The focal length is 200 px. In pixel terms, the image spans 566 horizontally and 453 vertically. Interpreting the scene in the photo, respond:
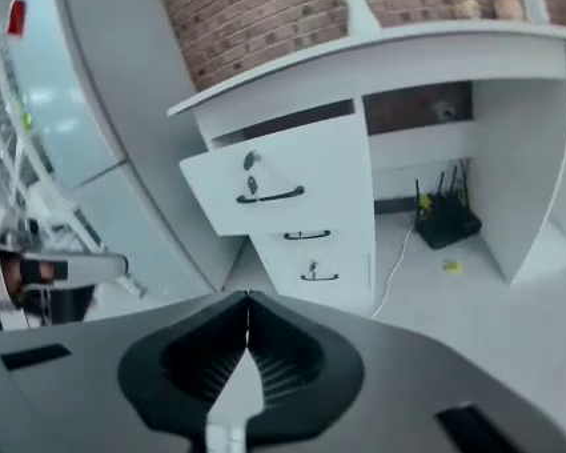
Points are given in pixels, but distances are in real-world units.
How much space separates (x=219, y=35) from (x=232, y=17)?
98 mm

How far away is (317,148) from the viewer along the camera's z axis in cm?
25.2

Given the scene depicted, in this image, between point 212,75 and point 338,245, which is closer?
point 338,245

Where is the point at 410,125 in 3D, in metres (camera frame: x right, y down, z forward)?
(0.544, -0.392, 0.715)

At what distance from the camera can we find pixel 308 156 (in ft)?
0.857

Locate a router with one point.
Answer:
(441,219)

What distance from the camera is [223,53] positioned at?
2.187 feet

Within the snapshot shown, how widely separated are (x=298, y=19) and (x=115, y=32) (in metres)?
0.680

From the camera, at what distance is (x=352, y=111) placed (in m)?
0.320

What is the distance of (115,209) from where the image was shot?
556 mm

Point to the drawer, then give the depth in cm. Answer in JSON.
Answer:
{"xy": [288, 184], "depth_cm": 29.6}

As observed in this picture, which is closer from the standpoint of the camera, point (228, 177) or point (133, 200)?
point (228, 177)

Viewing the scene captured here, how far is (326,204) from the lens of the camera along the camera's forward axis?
311mm

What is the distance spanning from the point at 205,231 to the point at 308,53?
73.4 centimetres

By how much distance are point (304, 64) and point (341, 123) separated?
14.7cm

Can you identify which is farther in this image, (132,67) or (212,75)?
(212,75)

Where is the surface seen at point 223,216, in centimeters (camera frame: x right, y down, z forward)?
(-11.5, -1.8, 37.6)

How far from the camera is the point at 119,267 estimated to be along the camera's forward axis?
0.168 m

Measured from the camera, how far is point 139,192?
1.643 ft
